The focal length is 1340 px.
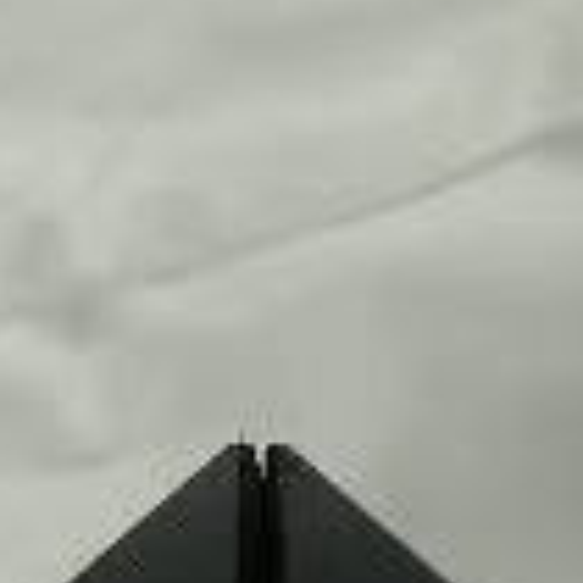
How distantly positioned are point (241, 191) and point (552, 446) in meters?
0.13

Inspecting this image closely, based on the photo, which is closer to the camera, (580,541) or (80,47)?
(80,47)

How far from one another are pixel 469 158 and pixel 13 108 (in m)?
0.13

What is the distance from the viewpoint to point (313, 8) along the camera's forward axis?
0.32 m

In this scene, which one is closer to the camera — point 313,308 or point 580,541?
point 313,308

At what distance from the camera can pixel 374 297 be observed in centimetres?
33.9

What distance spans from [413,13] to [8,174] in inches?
4.67

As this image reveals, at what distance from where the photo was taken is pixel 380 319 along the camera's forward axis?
340 millimetres

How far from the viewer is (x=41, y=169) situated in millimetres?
281

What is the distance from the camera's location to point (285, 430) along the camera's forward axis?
0.33 m

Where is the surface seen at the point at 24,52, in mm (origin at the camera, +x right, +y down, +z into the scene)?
(-55, -50, 277)

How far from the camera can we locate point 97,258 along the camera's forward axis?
29.0 centimetres

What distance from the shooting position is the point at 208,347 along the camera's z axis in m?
0.31

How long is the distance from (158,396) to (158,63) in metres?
0.07

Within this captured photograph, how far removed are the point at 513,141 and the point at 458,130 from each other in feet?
0.07

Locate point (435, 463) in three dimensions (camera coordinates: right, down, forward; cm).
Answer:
(3.8, 4.6, 35.6)

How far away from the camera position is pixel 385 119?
0.34 metres

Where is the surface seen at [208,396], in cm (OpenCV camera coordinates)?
(-1.9, 2.5, 31.0)

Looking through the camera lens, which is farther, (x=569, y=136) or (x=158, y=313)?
(x=569, y=136)

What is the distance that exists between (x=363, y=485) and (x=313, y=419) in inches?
0.98

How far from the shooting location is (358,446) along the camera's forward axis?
339 mm
